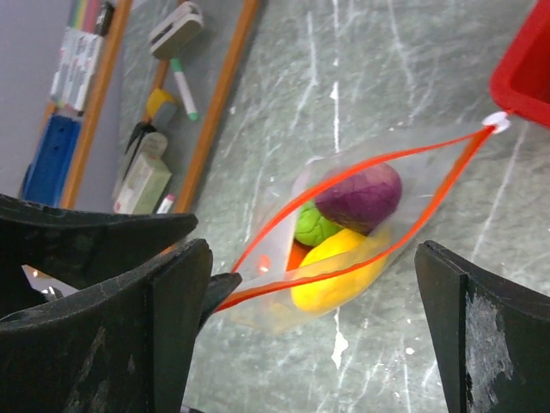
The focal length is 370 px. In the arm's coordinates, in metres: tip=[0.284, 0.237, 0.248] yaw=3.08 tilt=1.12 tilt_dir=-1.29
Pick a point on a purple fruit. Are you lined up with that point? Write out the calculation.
Purple fruit: pixel (358, 201)
Spot straight below the gripper: (469, 256)
Error right in the picture ≈ -0.067 m
Error up in the picture ≈ 0.046 m
Picture right, in the arm's axes = (cos(yaw), sin(yaw)) = (cos(3.08), sin(3.08)) = (-0.998, 0.062)
Picture up, in the arm's axes = (-sin(yaw), cos(yaw)) = (-0.062, -0.998)
Move = error right * picture right + error up * picture up = -0.067 * (-0.998, 0.062) + 0.046 * (-0.062, -0.998) = (0.064, -0.050) m
Target = tip + move = (0.284, 0.237) + (0.064, -0.050) = (0.348, 0.187) m
Distance to move = sqrt(0.064^2 + (-0.050)^2) = 0.081 m
Lined up (within 0.02 m)? 0.081 >= 0.02, so no
